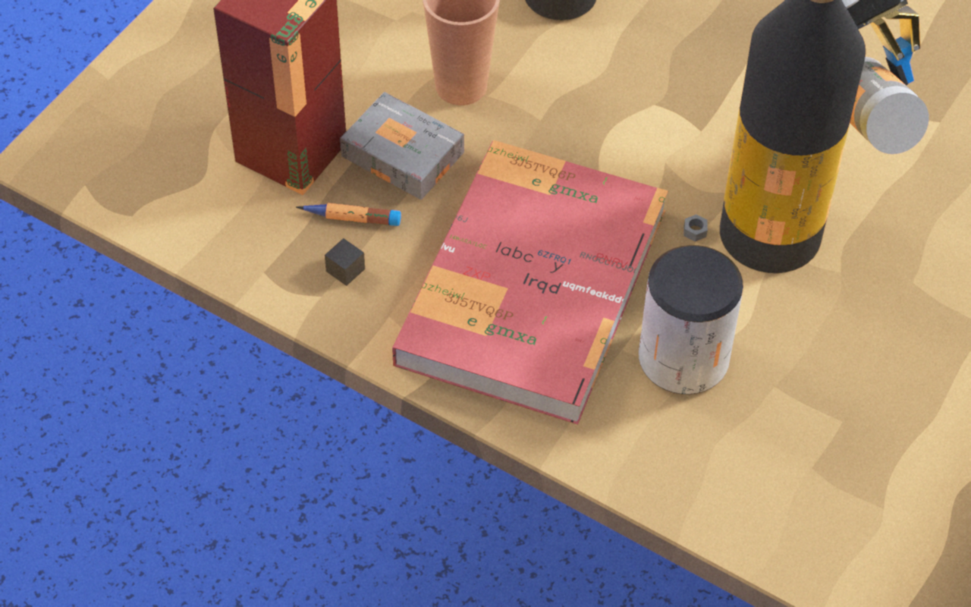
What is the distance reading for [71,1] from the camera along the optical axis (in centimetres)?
279.3

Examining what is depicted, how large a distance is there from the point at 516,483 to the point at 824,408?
0.77 m

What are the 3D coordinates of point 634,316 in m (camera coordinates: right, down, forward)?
(0.124, 0.011, 1.681)

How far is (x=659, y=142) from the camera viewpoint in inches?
70.53

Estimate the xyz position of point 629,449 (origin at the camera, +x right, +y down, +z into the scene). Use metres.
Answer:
(0.114, 0.116, 1.605)

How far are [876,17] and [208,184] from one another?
58.6 centimetres

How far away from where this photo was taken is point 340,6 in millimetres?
1884

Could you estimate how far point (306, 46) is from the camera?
1.63 metres

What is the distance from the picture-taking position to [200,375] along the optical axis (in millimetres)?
2434

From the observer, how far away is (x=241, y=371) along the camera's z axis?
2437mm

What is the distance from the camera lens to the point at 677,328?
5.125ft

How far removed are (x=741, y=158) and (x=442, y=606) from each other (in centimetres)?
81.9

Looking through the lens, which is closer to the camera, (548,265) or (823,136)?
(823,136)

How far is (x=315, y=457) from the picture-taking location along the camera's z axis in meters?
2.37

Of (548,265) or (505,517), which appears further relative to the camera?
(505,517)

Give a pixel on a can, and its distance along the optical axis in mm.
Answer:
[689, 319], 1549 mm

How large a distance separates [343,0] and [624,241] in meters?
0.39

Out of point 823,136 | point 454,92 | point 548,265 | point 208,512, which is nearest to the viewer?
point 823,136
